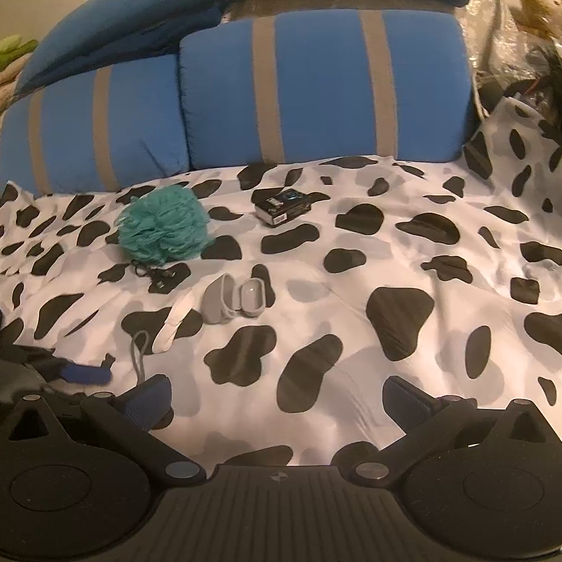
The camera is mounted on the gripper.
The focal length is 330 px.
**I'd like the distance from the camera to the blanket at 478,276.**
approx. 32.4 cm

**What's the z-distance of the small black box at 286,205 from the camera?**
approx. 46.4 cm

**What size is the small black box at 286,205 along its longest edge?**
approx. 8.1 cm

